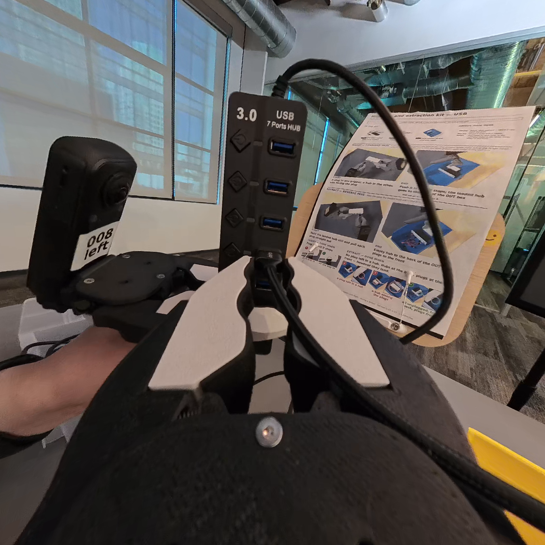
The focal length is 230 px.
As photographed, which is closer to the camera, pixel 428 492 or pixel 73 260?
pixel 428 492

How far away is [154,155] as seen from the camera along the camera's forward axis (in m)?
2.65

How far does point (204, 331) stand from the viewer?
80 mm

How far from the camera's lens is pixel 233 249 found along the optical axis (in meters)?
0.15

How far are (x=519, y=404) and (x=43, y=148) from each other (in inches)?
131.39

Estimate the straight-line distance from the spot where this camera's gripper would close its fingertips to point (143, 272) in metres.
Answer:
0.10

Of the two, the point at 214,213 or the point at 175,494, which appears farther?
the point at 214,213

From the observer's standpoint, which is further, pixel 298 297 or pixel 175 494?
pixel 298 297

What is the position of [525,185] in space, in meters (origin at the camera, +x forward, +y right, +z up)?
(4.376, 4.843, 1.665)

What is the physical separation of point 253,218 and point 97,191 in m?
0.09

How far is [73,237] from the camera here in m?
0.14

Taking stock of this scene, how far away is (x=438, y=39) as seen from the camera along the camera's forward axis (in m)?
1.96

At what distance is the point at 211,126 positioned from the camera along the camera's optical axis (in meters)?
3.08

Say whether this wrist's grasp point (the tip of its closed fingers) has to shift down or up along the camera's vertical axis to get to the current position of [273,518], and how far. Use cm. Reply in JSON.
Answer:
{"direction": "down", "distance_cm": 4.9}

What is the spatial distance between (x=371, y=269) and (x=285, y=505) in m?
0.41

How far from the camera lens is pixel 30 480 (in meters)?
0.23

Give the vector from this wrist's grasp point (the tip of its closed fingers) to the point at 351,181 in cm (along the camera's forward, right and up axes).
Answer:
(31.2, 15.9, 17.5)

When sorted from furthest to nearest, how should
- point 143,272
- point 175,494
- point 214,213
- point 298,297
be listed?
1. point 214,213
2. point 143,272
3. point 298,297
4. point 175,494

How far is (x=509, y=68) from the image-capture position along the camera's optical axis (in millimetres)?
2713

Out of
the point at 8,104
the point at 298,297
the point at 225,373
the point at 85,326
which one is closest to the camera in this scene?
the point at 225,373

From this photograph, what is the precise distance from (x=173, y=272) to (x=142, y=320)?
0.05 m

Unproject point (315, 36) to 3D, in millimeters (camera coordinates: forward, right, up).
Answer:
(2556, 477, 2635)

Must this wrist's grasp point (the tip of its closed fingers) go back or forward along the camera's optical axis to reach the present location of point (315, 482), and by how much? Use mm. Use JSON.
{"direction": "back", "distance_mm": 102}

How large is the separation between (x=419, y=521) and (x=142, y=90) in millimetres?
3334

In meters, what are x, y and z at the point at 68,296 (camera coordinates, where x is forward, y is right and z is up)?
(0.144, -0.129, -0.015)

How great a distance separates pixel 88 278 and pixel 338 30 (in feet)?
11.46

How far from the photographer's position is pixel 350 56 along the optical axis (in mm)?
2382
